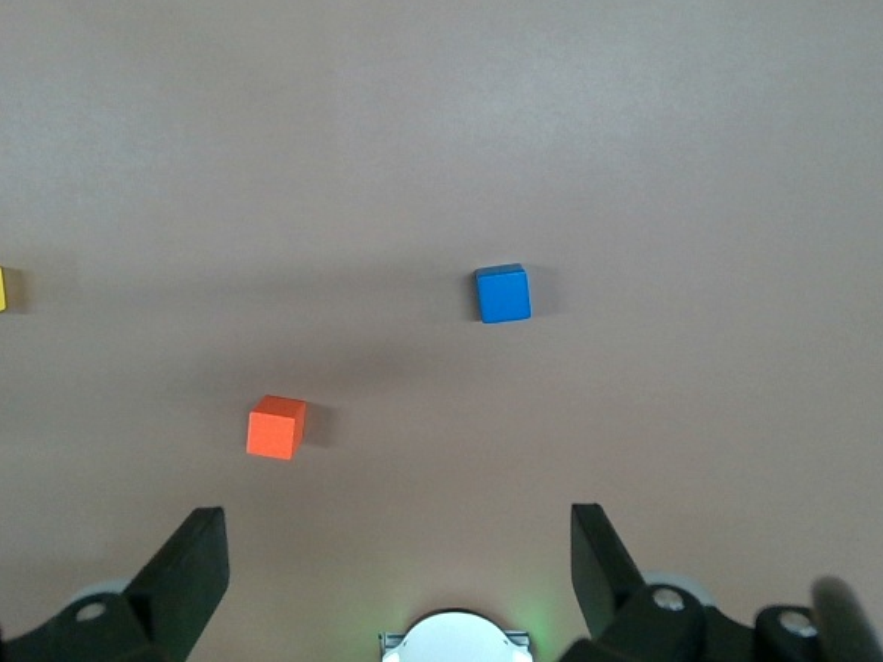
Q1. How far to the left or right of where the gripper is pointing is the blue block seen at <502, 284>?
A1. 3.1 inches to the right

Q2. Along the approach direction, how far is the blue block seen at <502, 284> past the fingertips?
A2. 16.7 inches

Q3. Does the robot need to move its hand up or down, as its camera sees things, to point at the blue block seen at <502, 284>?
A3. up

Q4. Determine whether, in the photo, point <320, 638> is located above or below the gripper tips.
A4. below

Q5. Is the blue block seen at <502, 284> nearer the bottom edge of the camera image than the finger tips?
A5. no

